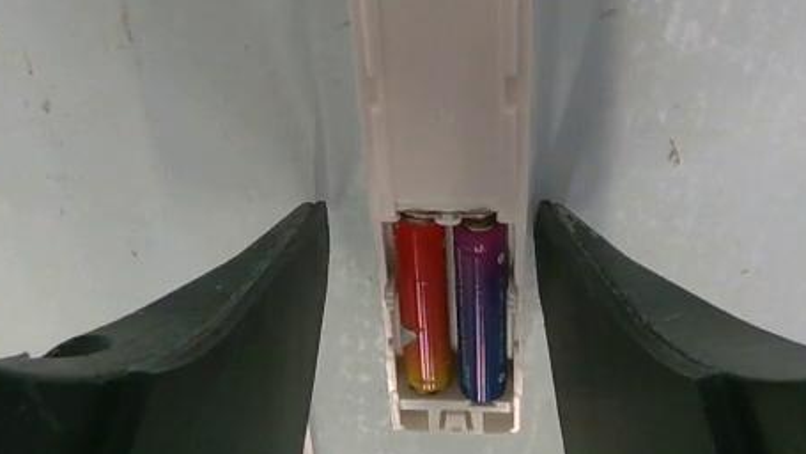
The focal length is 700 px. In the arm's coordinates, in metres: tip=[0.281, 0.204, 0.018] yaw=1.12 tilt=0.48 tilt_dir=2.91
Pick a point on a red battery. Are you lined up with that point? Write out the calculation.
Red battery: pixel (418, 238)
Where the gripper would land: (430, 219)
Gap right in the image ≈ 0.001 m
Gap up in the image ≈ 0.006 m (as if seen from straight overhead; perspective puts the point's pixel below the landing spot)
Image right, in the arm's axes = (cos(yaw), sin(yaw)) = (cos(1.12), sin(1.12)) = (0.436, 0.900)
Image up, in the arm's axes = (-sin(yaw), cos(yaw)) = (-0.900, 0.436)
Move = gap right × image right + gap up × image up = 0.001 × (0.436, 0.900) + 0.006 × (-0.900, 0.436) = (-0.005, 0.004) m
Target = tip + move = (0.281, 0.204) + (-0.005, 0.004) = (0.276, 0.208) m
Distance to move = √((-0.005)² + 0.004²) = 0.006 m
Lined up (within 0.02 m)? 0.006 < 0.02, so yes
